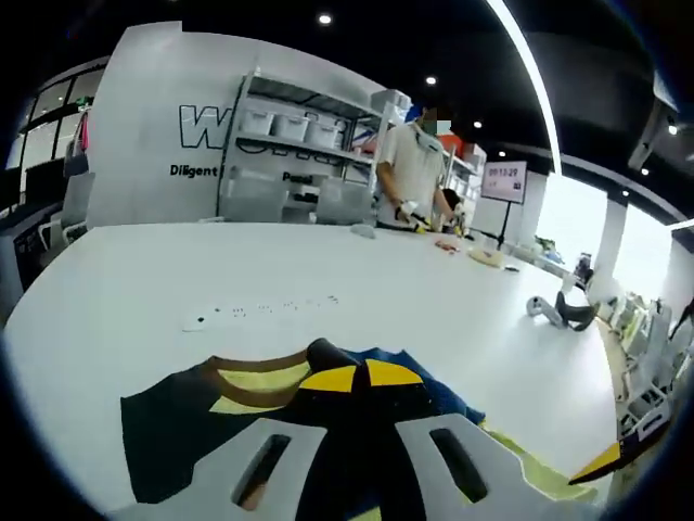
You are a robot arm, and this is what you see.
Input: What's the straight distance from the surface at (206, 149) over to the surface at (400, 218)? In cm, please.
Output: 202.9 centimeters
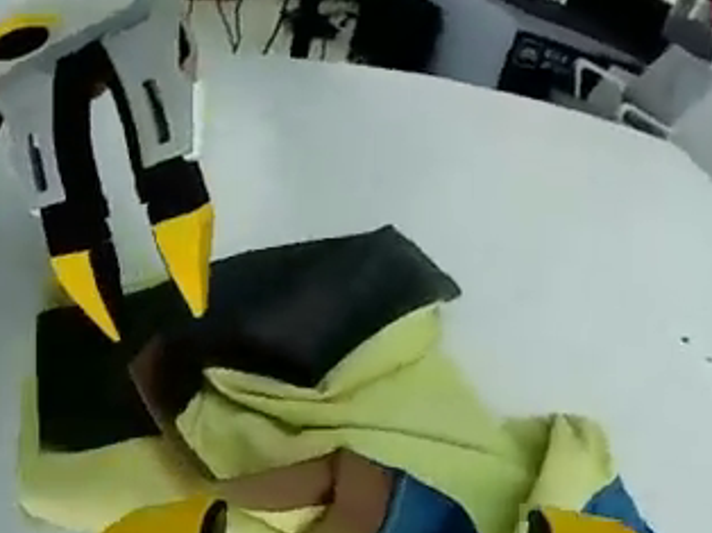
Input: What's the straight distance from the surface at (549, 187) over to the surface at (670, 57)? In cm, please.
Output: 193.7 centimeters
